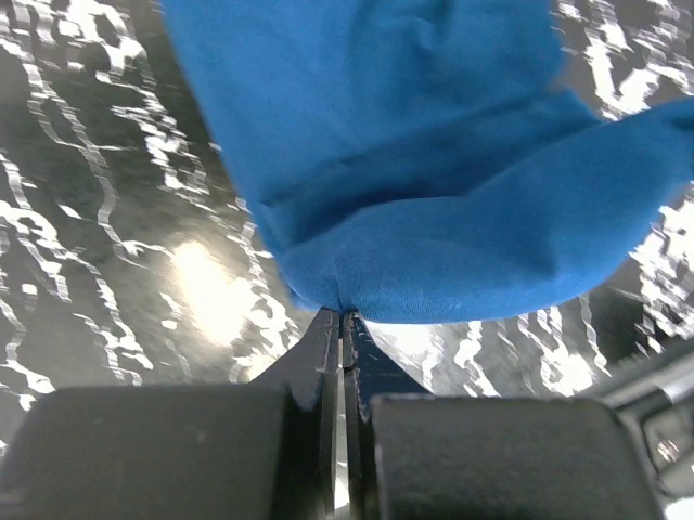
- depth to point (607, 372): 34.8 centimetres
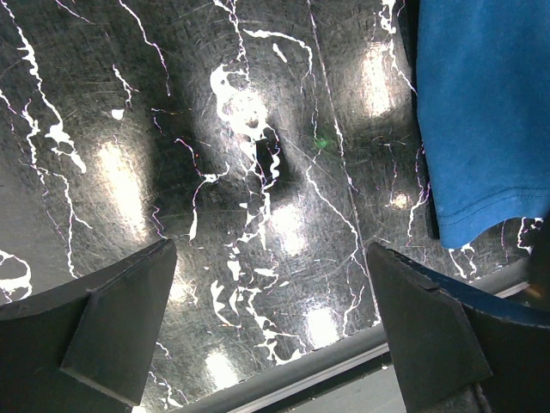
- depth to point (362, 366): 26.8 centimetres
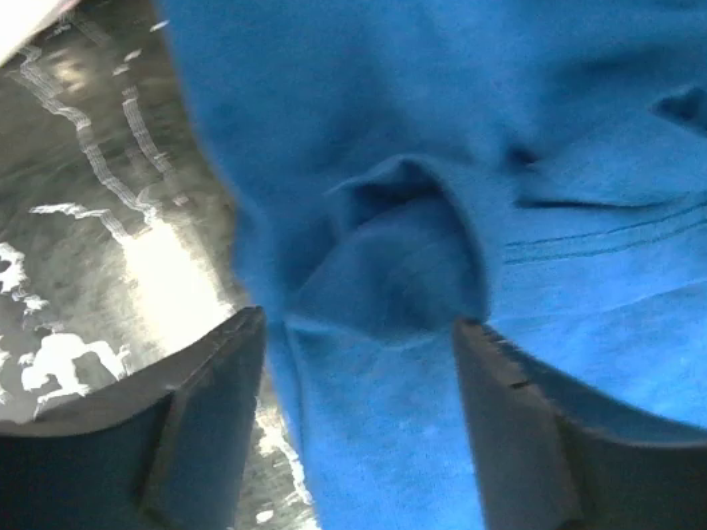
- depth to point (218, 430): 10.4 centimetres
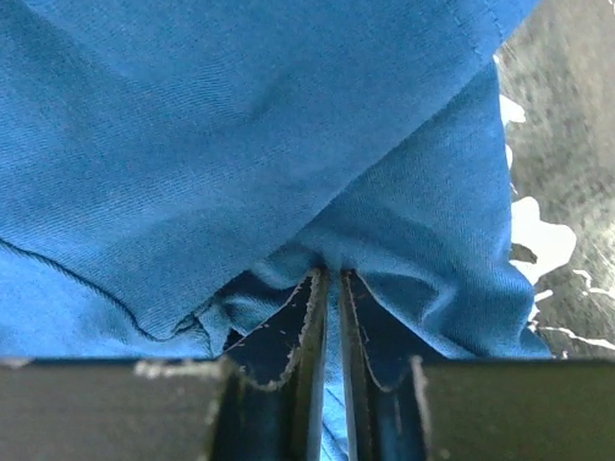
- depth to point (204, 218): 12.8 centimetres
